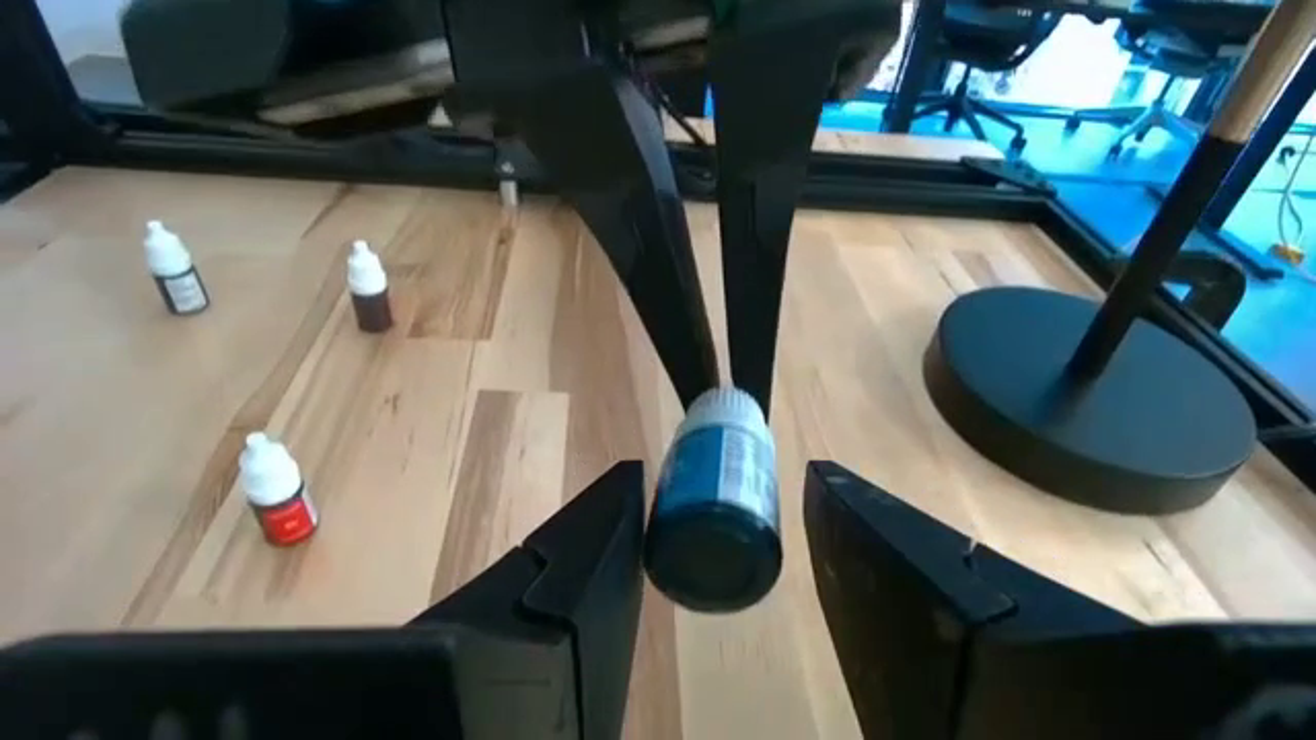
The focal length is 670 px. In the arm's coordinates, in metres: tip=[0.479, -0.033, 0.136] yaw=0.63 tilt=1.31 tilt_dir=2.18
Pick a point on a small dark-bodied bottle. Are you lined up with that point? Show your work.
Small dark-bodied bottle: at (367, 278)
Going straight down, the gripper lands at: (734, 486)
Error right in the image ~ -0.159 m
Error up in the image ~ 0.225 m
Image right, in the arm's axes = (cos(yaw), sin(yaw)) = (cos(0.63), sin(0.63)) = (0.808, 0.589)
Image up, in the arm's axes = (-sin(yaw), cos(yaw)) = (-0.589, 0.808)
Move = error right * image right + error up * image up = -0.159 * (0.808, 0.589) + 0.225 * (-0.589, 0.808) = (-0.261, 0.088) m
Goal = tip + move = (0.479, -0.033) + (-0.261, 0.088) = (0.218, 0.055) m
Length of the move = sqrt((-0.261)**2 + 0.088**2) = 0.275 m
Lined up (within 0.02 m)? 0.275 >= 0.02, so no
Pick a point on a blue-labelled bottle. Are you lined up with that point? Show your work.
Blue-labelled bottle: at (714, 521)
Going straight down, the gripper lands at: (734, 486)
Error right in the image ~ -0.006 m
Error up in the image ~ -0.018 m
Image right, in the arm's axes = (cos(yaw), sin(yaw)) = (cos(0.63), sin(0.63)) = (0.808, 0.589)
Image up, in the arm's axes = (-sin(yaw), cos(yaw)) = (-0.589, 0.808)
Move = error right * image right + error up * image up = -0.006 * (0.808, 0.589) + (-0.018) * (-0.589, 0.808) = (0.006, -0.018) m
Goal = tip + move = (0.479, -0.033) + (0.006, -0.018) = (0.485, -0.051) m
Length of the move = sqrt(0.006**2 + (-0.018)**2) = 0.019 m
Lined up (within 0.02 m)? 0.019 < 0.02, so yes
